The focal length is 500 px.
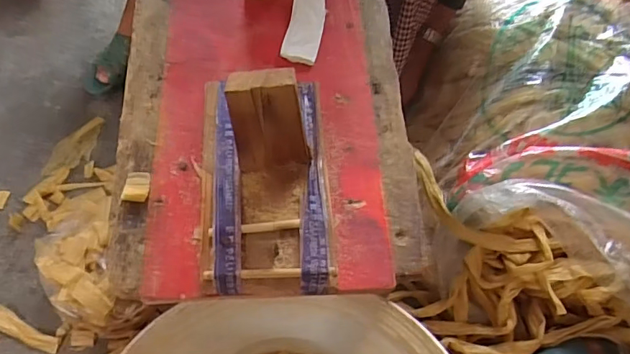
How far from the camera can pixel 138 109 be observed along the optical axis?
1.320 ft

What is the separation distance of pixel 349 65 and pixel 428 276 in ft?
1.472

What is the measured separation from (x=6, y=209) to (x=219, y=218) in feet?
2.158

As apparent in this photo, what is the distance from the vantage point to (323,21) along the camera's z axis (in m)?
0.434

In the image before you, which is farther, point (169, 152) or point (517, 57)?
point (517, 57)

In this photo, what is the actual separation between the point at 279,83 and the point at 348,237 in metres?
0.120

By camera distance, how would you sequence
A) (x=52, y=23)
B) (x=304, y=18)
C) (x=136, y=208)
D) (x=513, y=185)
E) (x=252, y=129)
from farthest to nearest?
(x=52, y=23) > (x=513, y=185) > (x=304, y=18) > (x=136, y=208) > (x=252, y=129)

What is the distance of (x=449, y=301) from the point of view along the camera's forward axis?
70.7 centimetres

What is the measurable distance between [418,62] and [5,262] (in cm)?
72.4

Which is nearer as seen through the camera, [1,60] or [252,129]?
[252,129]

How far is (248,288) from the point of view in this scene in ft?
1.035

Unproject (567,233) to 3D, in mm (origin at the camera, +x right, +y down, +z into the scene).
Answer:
(312, 70, 612)

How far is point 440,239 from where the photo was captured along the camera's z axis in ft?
2.295

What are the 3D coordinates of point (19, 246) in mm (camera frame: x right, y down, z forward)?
(-464, 109, 780)

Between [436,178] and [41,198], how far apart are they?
632 mm

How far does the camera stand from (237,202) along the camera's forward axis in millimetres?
330

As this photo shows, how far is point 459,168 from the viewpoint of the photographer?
713 mm

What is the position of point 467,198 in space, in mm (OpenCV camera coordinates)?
(205, 29, 666)

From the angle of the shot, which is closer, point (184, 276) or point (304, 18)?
point (184, 276)

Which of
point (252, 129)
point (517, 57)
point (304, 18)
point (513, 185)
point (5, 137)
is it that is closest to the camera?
point (252, 129)

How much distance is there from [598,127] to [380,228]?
52.4cm

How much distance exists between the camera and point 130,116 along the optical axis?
39.8cm

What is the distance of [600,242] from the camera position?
0.627 m
